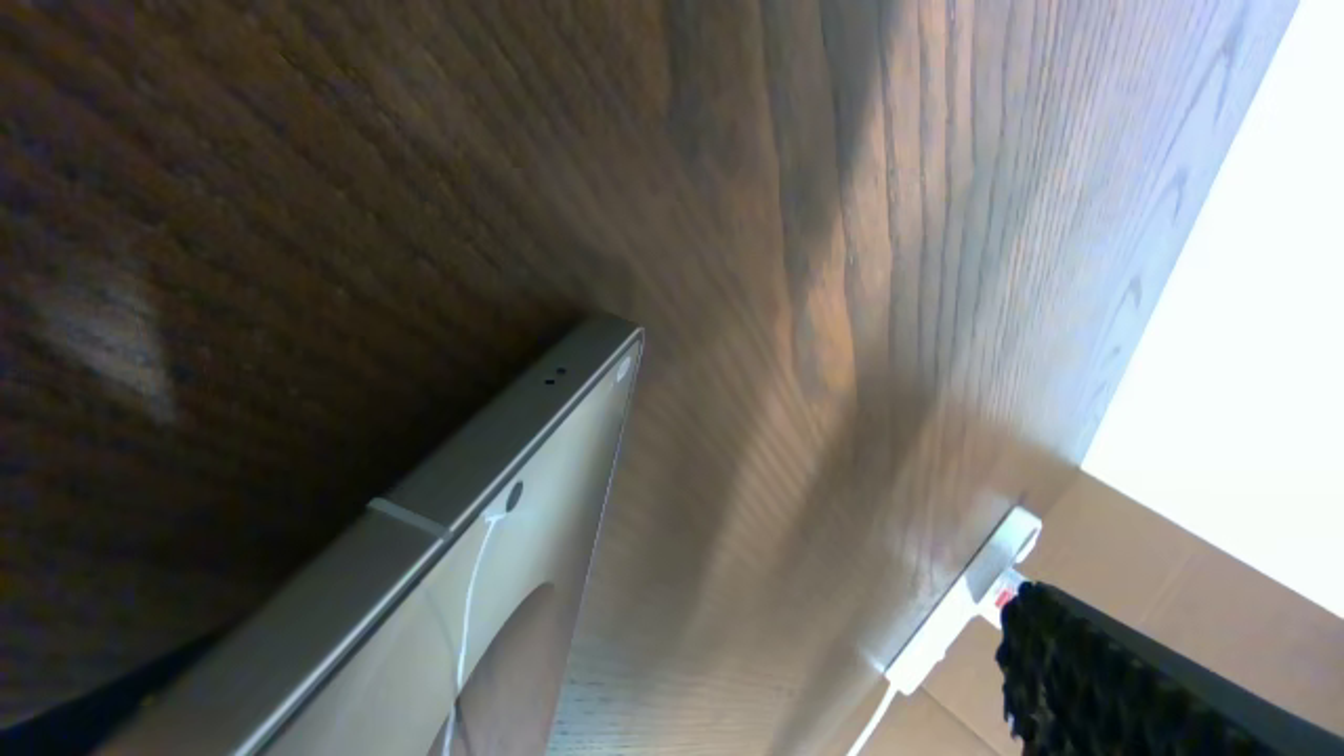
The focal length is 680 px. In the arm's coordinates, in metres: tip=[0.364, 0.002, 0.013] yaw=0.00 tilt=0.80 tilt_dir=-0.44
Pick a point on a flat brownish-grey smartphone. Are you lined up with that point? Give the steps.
Flat brownish-grey smartphone: pixel (494, 578)
Going straight down, the gripper lands at: (534, 478)
Error right in the image ~ -0.018 m
Error up in the image ~ 0.014 m (as if seen from straight overhead; perspective puts the point's pixel below the landing spot)
Image right, in the arm's axes = (cos(yaw), sin(yaw)) = (cos(0.00), sin(0.00)) = (1.000, 0.000)
Image up, in the arm's axes = (-sin(yaw), cos(yaw)) = (0.000, 1.000)
Move = error right * image right + error up * image up = -0.018 * (1.000, 0.000) + 0.014 * (0.000, 1.000) = (-0.018, 0.014) m
Target = tip + move = (0.364, 0.002) + (-0.018, 0.014) = (0.346, 0.016) m
Length of the move = sqrt((-0.018)**2 + 0.014**2) = 0.023 m
Lined up (within 0.02 m)? 0.023 >= 0.02, so no
